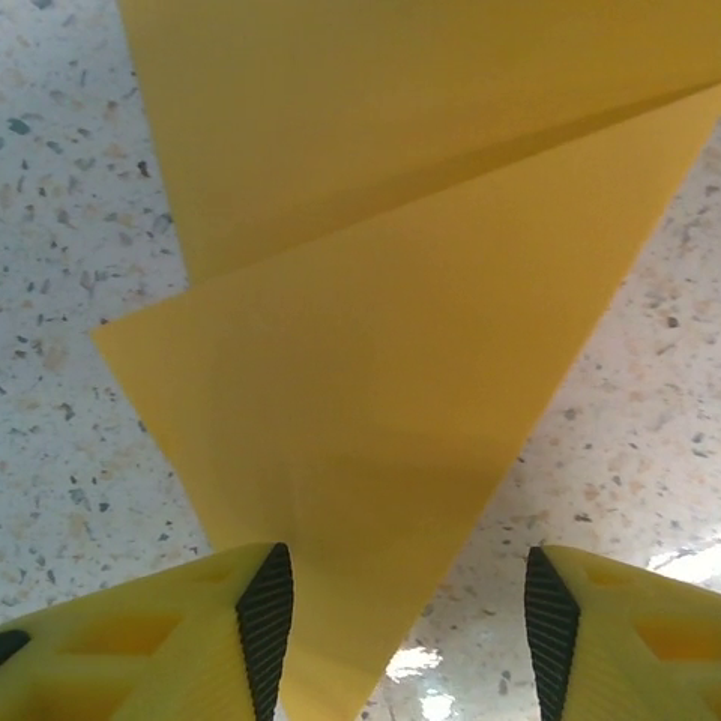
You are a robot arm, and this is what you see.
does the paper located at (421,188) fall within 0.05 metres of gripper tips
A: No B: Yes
A: No
